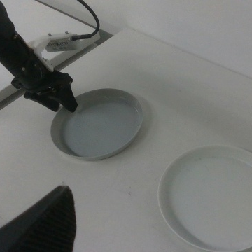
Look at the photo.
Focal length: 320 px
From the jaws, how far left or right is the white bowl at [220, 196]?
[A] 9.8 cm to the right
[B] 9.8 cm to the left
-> A
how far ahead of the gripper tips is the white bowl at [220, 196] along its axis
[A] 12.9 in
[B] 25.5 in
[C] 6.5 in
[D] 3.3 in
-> A
